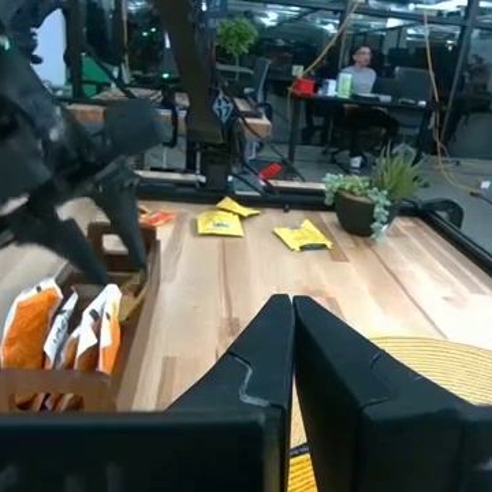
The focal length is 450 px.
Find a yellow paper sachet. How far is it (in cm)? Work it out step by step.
Position in the image: (219, 223)
Endpoints: (197, 223), (239, 223)
Size in pixels = 239 - 197 = 42 px
Real size ≈ 6.2 cm
Distance from the camera = focal length · real size / size in pixels = 450 · 6.2 / 42 = 66.4 cm
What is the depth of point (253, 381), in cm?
6.5
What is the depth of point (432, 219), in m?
0.757
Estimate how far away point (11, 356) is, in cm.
26.0
